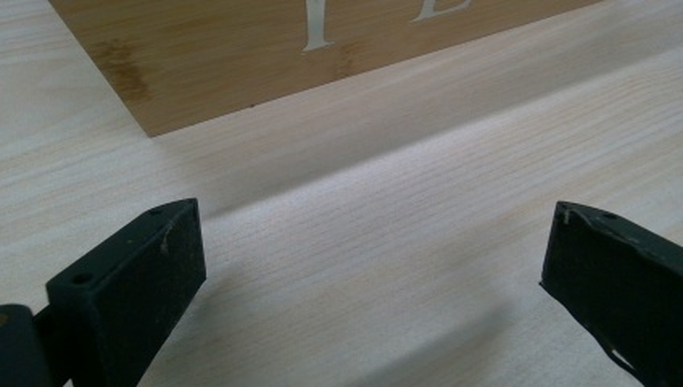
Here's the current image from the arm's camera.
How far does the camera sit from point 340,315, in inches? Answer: 3.9 in
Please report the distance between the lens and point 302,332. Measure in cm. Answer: 9.7 cm
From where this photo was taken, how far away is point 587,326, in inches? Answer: 3.0 in
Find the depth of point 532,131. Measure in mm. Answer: 133 mm
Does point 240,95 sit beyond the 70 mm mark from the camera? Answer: yes
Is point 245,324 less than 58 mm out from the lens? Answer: no
